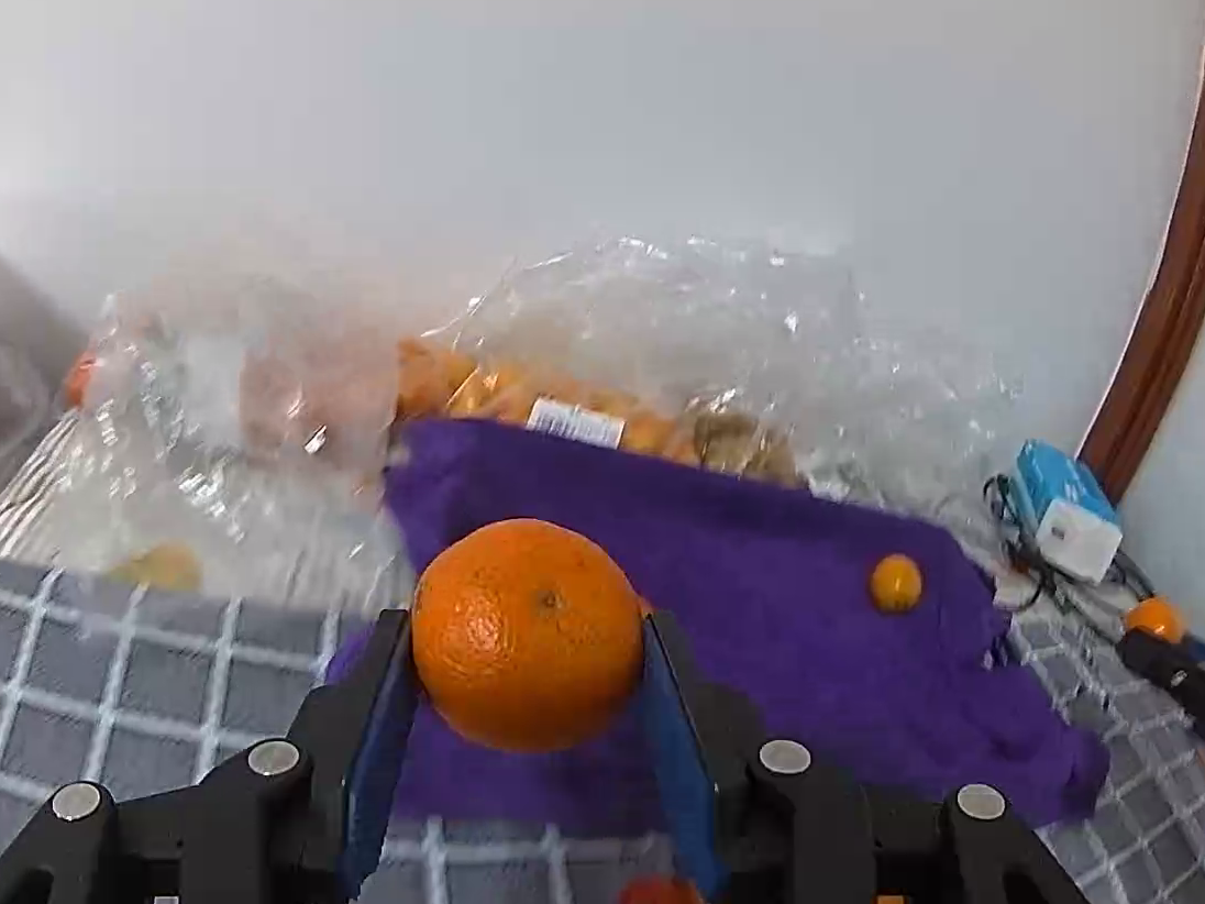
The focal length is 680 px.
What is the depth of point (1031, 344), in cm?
52.1
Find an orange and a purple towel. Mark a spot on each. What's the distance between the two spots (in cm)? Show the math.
Orange: pixel (522, 618), depth ≈ 10.1 cm
Purple towel: pixel (760, 569), depth ≈ 36.8 cm
Gap across the image ≈ 13.9 cm
Depth gap = 36.8 - 10.1 = 26.7 cm
Straight-line distance = √(gap across the image² + depth gap²) = √(13.9² + 26.7²) = 30.1 cm
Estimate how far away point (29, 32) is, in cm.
33.3
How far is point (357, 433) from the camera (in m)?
0.339
